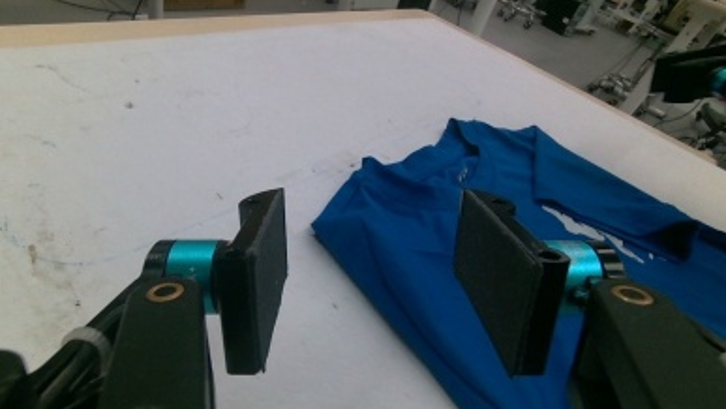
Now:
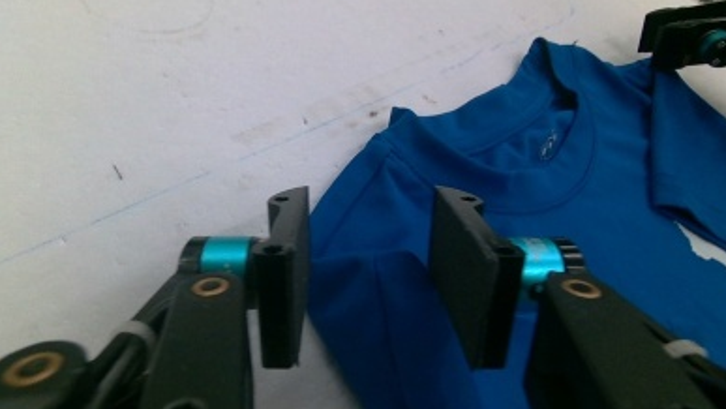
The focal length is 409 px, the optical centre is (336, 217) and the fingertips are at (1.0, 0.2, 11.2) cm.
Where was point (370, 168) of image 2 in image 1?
[353, 187]
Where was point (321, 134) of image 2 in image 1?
[323, 176]
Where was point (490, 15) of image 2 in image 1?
[421, 109]
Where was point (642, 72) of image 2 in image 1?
[527, 133]
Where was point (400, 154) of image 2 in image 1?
[369, 179]
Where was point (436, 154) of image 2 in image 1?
[390, 179]
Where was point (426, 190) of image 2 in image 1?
[387, 198]
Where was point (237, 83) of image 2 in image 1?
[273, 153]
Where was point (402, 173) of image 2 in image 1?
[371, 188]
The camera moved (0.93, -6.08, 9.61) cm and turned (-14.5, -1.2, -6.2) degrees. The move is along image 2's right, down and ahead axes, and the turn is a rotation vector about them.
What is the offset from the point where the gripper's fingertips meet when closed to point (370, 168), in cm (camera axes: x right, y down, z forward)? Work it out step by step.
Same point in image 1: (353, 187)
Lens distortion: small
With the camera's turn undone = (353, 187) rotated by (14.5, 1.2, 6.2) degrees = (372, 81)
Shift in y = 81 - 168 = -87 px
Pixels from centre = 81 - 217 = -136 px
Depth = (focal length * move down - pixels from centre * move ahead) / shift = (409 * (-6.08) - (-136) * 9.61) / (-87) = (-2486.72 - (-1306.96)) / (-87) = -1179.76 / (-87) = 13.6 cm
Right of the camera = (x - centre x) * depth / focal length = (370 - 336) * 13.6 / 409 = 1.1 cm
Down from the camera = (y - centre y) * depth / focal length = (168 - 217) * 13.6 / 409 = -1.6 cm
Offset = (right, down, depth) - fingertips = (1.1, -1.6, 13.6) - (1.0, 0.2, 11.2) = (0.1, -1.8, 2.4) cm
Between the fingers? no
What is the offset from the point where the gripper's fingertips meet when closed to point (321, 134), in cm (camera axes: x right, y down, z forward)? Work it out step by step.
Same point in image 1: (323, 176)
Lens distortion: small
With the camera's turn undone = (323, 176) rotated by (14.5, 1.2, 6.2) degrees = (342, 66)
Shift in y = 66 - 134 = -68 px
Pixels from centre = 66 - 217 = -151 px
Depth = (focal length * move down - pixels from centre * move ahead) / shift = (409 * (-6.08) - (-151) * 9.61) / (-68) = (-2486.72 - (-1451.11)) / (-68) = -1035.61 / (-68) = 15.2 cm
Right of the camera = (x - centre x) * depth / focal length = (321 - 336) * 15.2 / 409 = -0.6 cm
Down from the camera = (y - centre y) * depth / focal length = (134 - 217) * 15.2 / 409 = -3.1 cm
Offset = (right, down, depth) - fingertips = (-0.6, -3.1, 15.2) - (1.0, 0.2, 11.2) = (-1.6, -3.3, 4.0) cm
Between the fingers? no
